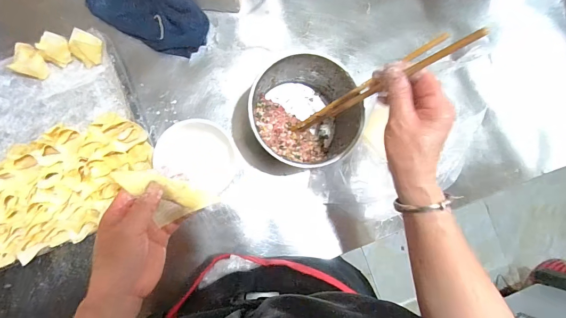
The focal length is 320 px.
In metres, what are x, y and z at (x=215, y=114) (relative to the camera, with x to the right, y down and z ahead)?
(-0.109, -0.072, 0.518)

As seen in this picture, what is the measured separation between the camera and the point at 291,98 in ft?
1.744

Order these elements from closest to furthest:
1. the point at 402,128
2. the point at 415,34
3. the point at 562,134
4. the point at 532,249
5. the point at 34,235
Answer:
the point at 402,128, the point at 34,235, the point at 415,34, the point at 562,134, the point at 532,249

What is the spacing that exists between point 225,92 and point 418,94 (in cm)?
30.9

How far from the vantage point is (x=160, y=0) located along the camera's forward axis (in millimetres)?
470

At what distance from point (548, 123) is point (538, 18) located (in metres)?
0.211

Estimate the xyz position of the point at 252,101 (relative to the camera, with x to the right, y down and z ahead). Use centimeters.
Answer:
(-4.0, -7.5, 42.4)

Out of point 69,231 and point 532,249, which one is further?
point 532,249

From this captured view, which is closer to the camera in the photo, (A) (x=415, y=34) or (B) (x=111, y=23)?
(B) (x=111, y=23)

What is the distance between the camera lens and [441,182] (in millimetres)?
483

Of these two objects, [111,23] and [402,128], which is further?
[111,23]

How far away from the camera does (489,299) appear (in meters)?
0.311

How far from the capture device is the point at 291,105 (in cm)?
52.9

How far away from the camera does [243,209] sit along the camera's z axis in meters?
0.513

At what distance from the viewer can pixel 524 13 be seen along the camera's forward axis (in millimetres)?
656

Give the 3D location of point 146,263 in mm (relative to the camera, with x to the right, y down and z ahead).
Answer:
(-142, 109, 338)

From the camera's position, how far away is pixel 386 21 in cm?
55.0

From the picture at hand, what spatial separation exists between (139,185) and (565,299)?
1.388 meters

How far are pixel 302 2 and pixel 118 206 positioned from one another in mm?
430

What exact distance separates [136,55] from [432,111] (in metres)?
0.430

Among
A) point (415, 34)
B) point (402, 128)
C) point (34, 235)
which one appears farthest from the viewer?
point (415, 34)

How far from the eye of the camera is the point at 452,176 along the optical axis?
483mm

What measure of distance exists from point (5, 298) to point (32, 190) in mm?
163
